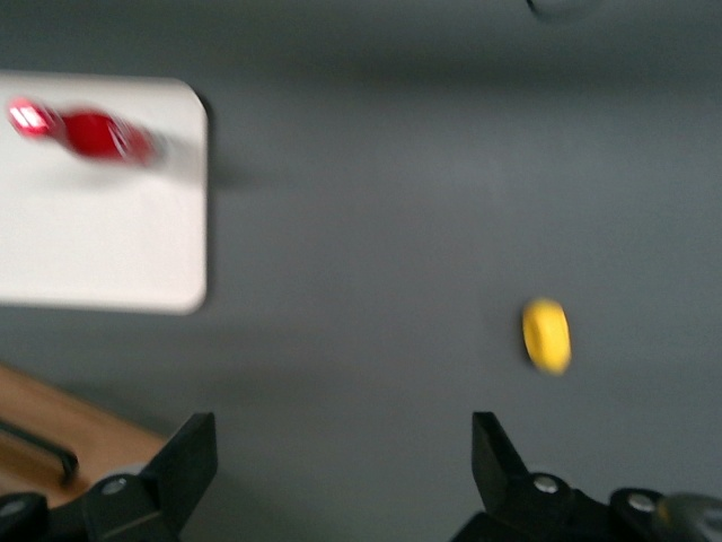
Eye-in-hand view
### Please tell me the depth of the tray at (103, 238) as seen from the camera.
52.5 cm

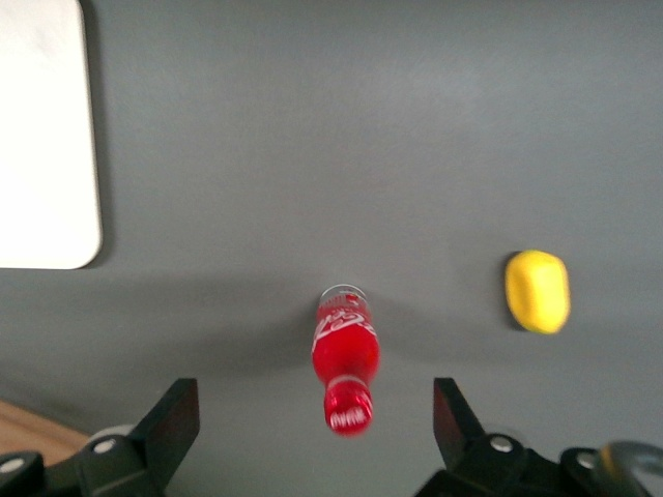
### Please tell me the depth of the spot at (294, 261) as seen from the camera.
38.8 cm

